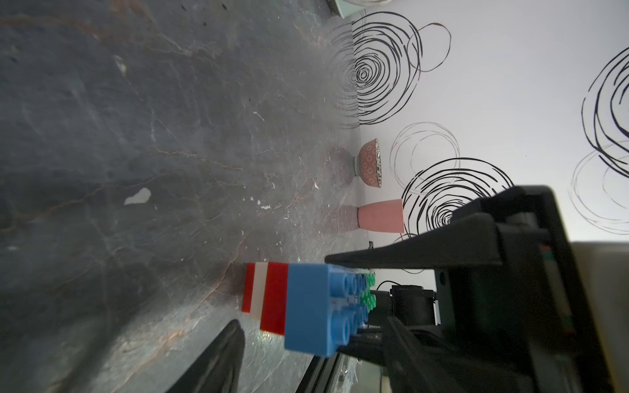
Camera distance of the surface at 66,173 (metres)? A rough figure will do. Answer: 0.08 m
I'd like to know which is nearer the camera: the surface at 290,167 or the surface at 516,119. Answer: the surface at 290,167
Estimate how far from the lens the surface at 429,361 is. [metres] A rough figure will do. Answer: 0.07 m
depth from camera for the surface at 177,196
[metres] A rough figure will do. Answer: 0.12 m
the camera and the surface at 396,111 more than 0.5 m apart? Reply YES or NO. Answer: YES
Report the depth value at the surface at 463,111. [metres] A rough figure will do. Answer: 0.62 m
